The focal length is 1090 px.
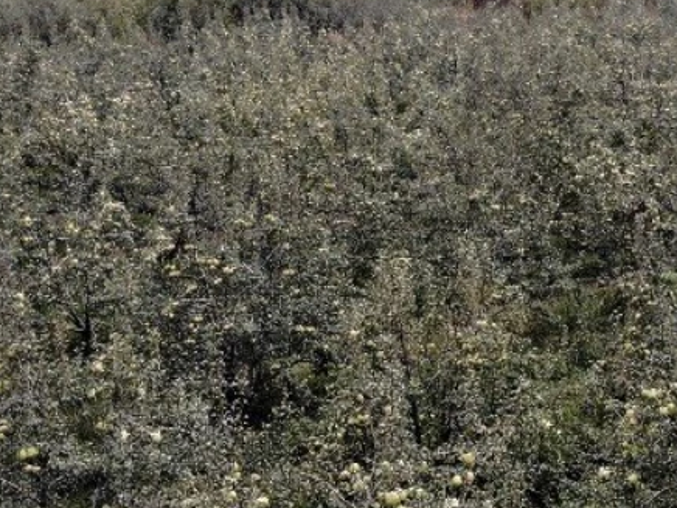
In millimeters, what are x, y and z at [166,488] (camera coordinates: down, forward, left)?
(2266, 10808, 1622)

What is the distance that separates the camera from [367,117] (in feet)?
77.1

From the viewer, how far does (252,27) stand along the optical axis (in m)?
37.6

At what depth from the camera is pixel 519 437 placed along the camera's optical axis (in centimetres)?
1295

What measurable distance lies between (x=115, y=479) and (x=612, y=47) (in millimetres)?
22632

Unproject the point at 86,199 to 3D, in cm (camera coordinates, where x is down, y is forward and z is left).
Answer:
(-92, 2035, 434)

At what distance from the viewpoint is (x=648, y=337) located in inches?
552

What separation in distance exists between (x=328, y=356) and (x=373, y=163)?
4693 millimetres

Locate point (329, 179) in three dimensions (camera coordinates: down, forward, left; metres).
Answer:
(-1.32, 19.91, 0.11)

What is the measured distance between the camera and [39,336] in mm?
13934

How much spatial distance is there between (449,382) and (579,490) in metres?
2.79

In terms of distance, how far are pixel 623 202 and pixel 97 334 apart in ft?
29.0

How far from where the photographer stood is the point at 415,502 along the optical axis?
994 centimetres

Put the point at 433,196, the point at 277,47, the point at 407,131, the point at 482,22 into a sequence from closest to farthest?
the point at 433,196 < the point at 407,131 < the point at 277,47 < the point at 482,22

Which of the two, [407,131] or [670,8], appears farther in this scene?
[670,8]

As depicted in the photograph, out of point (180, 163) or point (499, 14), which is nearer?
point (180, 163)

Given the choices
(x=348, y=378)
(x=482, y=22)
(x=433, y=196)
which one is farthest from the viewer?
(x=482, y=22)

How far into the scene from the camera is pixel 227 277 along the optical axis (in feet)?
52.1

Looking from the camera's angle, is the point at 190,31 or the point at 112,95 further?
the point at 190,31

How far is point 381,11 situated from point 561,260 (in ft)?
91.4

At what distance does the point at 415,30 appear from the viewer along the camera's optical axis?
35484mm

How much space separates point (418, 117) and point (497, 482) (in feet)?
45.7

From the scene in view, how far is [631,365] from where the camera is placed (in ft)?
45.1
